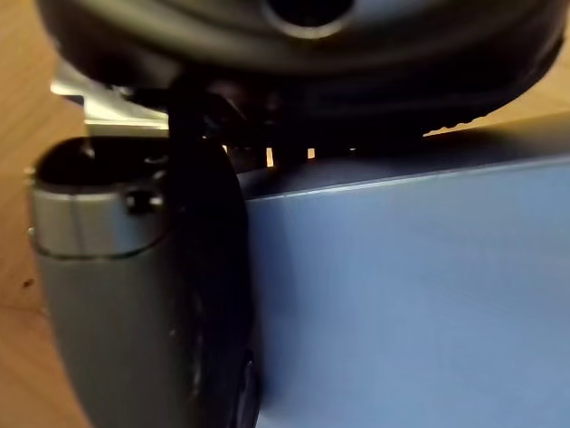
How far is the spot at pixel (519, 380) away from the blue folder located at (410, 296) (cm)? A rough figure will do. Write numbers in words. three centimetres
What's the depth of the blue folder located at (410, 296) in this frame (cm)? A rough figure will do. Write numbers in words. six centimetres
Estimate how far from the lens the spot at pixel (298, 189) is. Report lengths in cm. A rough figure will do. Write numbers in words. six centimetres
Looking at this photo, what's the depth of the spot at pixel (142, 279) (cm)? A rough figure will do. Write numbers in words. four centimetres
